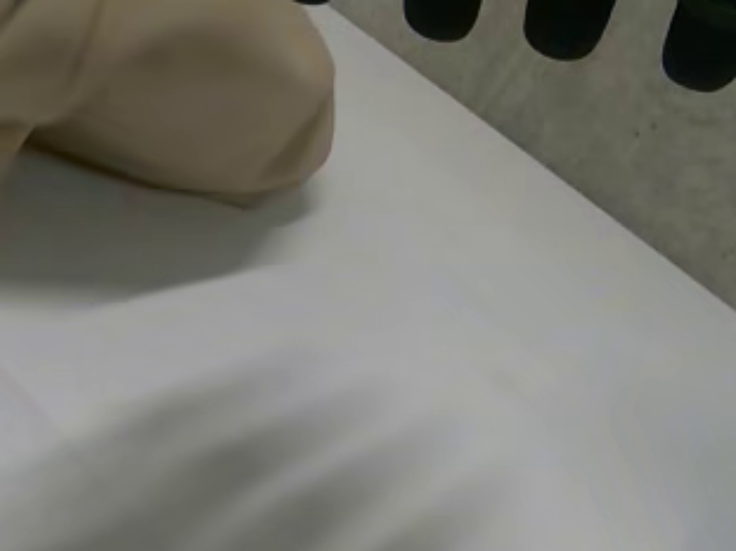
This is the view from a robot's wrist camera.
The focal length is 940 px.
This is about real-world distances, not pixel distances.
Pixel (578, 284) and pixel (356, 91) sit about 19 centimetres from each other.
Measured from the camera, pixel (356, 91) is 62 centimetres away.
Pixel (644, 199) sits 70 centimetres from the camera.
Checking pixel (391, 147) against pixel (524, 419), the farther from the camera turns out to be pixel (391, 147).
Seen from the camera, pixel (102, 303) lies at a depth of 29 centimetres.
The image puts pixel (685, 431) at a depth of 44 centimetres.
